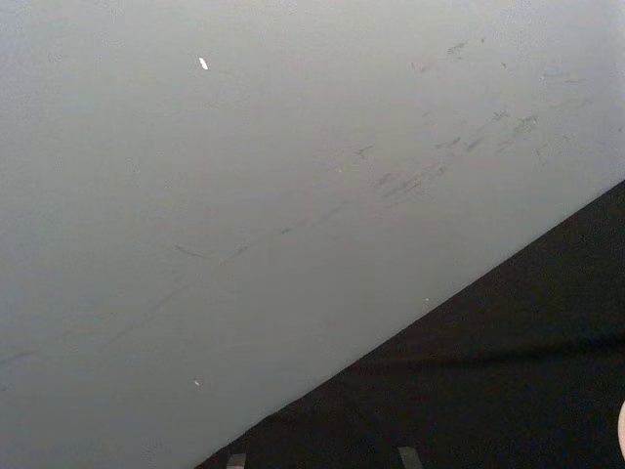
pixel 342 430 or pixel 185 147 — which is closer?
pixel 342 430

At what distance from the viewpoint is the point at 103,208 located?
0.339 metres

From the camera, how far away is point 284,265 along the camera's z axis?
0.406m

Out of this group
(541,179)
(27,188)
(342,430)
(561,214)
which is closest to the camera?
(342,430)

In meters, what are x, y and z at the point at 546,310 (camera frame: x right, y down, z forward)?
(0.169, 0.059, 0.278)

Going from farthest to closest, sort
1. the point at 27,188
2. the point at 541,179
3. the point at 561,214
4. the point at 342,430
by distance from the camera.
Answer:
1. the point at 541,179
2. the point at 561,214
3. the point at 27,188
4. the point at 342,430

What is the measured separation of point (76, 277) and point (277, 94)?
250 millimetres

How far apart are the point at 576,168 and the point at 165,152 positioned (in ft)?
1.438

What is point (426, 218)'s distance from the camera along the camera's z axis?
0.450m

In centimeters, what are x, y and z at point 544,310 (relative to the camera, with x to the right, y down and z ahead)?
(16.8, 6.0, 27.9)

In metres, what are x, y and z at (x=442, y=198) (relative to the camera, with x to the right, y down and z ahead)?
(0.152, -0.035, 0.453)

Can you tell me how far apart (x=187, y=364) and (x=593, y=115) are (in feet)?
1.915

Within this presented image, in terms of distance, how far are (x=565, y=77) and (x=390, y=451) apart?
488 mm

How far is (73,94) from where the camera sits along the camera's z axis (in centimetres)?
31.5

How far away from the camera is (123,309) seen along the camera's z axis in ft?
1.187

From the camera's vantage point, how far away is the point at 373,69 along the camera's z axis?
395mm

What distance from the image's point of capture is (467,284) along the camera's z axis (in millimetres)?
348

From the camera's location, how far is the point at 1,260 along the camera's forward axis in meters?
0.322

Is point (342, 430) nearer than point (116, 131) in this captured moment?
Yes

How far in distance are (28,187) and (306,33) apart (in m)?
0.280

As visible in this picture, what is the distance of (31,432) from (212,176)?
293 mm

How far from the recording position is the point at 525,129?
0.474 meters
